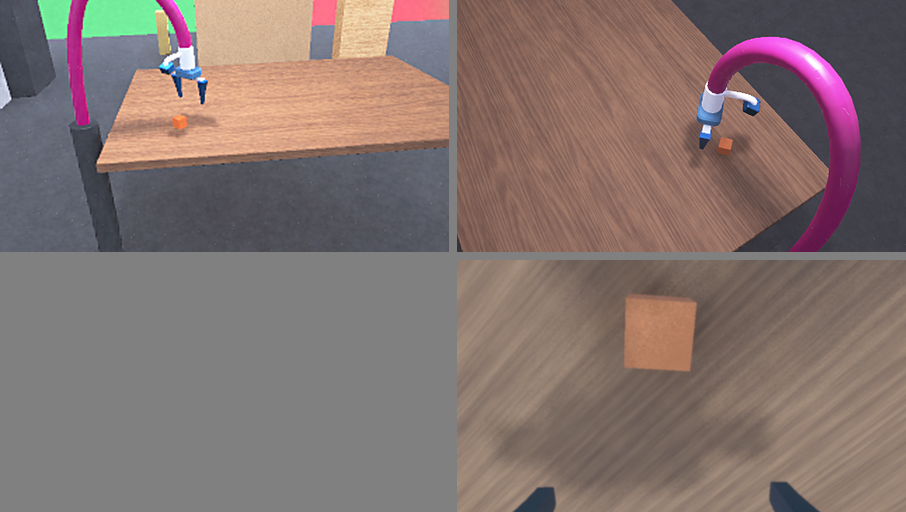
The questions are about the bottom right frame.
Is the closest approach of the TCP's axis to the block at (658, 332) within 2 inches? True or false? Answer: false
